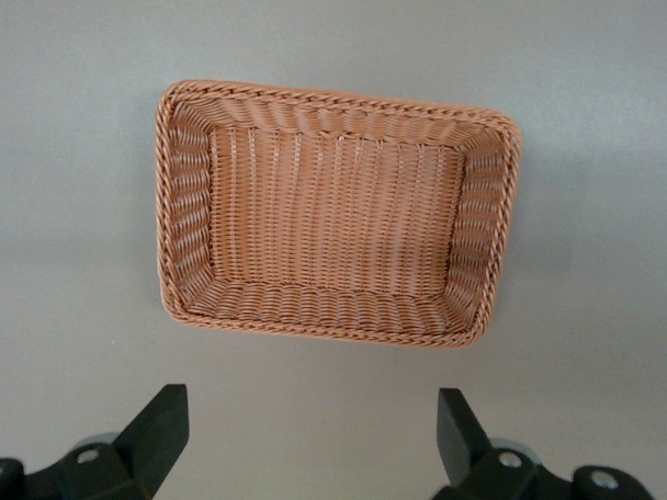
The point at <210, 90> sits 15.3 in from the camera.
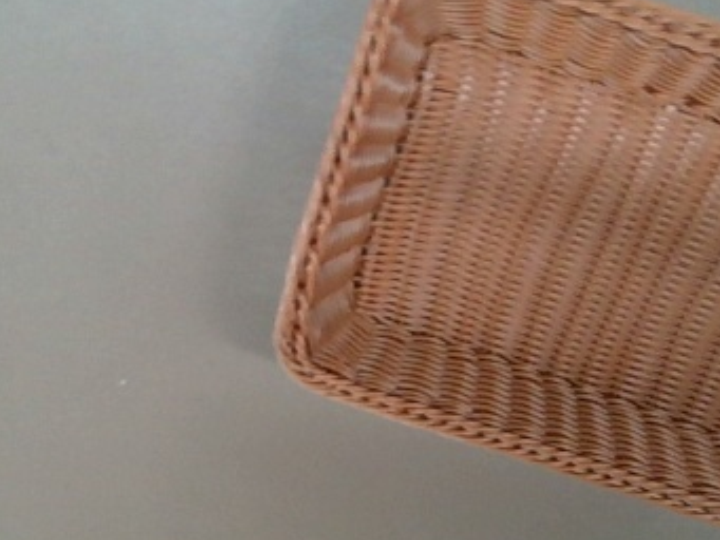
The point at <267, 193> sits 19.5 in from the camera.
